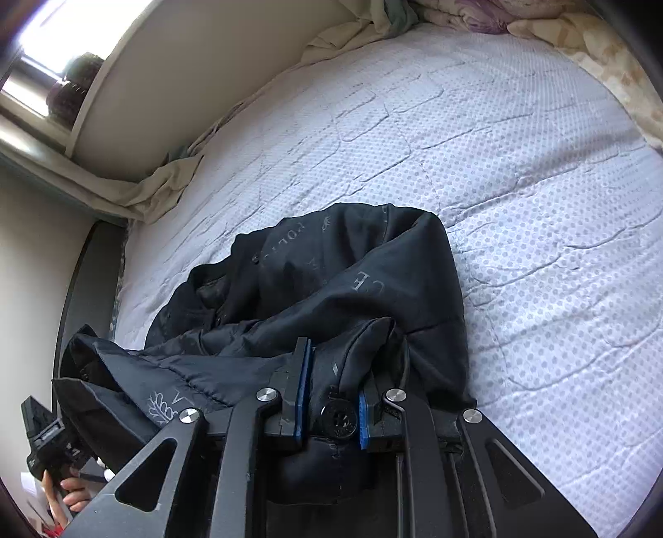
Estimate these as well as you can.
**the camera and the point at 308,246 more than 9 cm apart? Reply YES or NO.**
YES

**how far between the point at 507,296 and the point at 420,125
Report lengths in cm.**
19.5 cm or so.

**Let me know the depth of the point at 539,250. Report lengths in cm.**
I'd say 12.9 cm.

